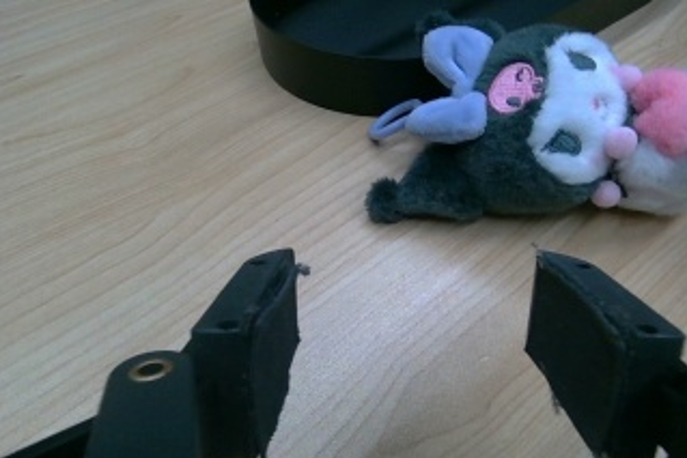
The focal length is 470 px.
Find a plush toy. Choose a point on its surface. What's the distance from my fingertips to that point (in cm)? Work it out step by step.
Where the fingertips would meet: at (410, 289), depth ≈ 11.4 cm
Plush toy: at (539, 149), depth ≈ 15.7 cm
Ahead = object depth − fingertip depth = 15.7 − 11.4 = 4.3 cm
Right of the fingertips ≈ 4.7 cm
Down from the fingertips ≈ -4.4 cm
Straight-line distance = √(ahead² + right² + down²) = √(4.3² + 4.7² + (-4.4)²) = 7.7 cm
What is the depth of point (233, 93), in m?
0.244
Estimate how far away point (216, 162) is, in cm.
21.2
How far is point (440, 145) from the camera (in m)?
0.176
